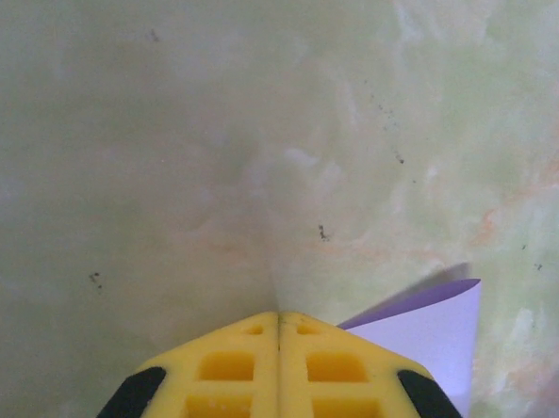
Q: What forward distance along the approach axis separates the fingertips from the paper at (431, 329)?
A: 1.7 cm or so.
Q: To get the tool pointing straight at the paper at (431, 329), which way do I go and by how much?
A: Move 5.1 cm to the right and 2.7 cm down.
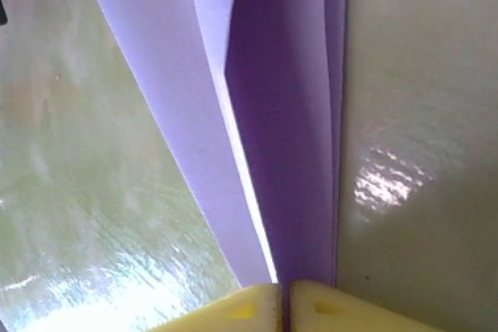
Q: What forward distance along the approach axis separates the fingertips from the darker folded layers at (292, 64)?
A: 1.1 cm or so.
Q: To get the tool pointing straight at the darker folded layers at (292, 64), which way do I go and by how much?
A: Move 0.1 cm to the right and 4.2 cm up.
